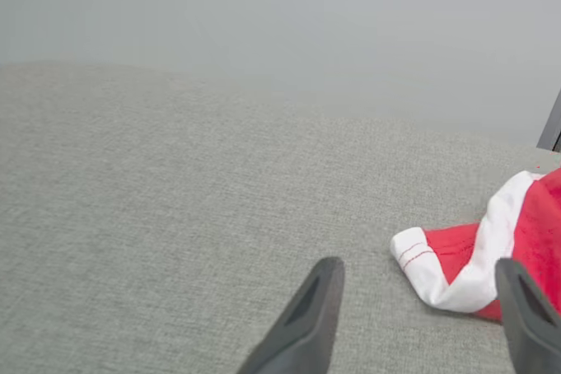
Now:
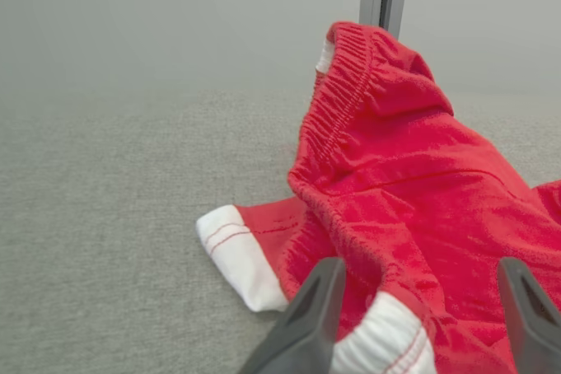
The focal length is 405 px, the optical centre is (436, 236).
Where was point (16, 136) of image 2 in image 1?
[328, 138]
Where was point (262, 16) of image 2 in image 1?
[480, 76]
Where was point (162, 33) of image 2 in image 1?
[399, 75]
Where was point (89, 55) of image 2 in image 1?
[341, 82]
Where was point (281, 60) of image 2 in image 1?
[483, 113]
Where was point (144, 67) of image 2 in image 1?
[376, 98]
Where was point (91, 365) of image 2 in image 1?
[392, 315]
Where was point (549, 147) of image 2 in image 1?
out of view
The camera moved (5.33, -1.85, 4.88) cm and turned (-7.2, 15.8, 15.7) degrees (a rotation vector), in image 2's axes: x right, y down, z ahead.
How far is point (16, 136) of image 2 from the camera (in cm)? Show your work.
Match in image 1: (328, 138)
Lens distortion: too large to triangulate
Depth ~ 21.5 cm
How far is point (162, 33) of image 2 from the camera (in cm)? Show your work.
Match in image 1: (399, 75)
Lens distortion: too large to triangulate
Depth ~ 50.5 cm
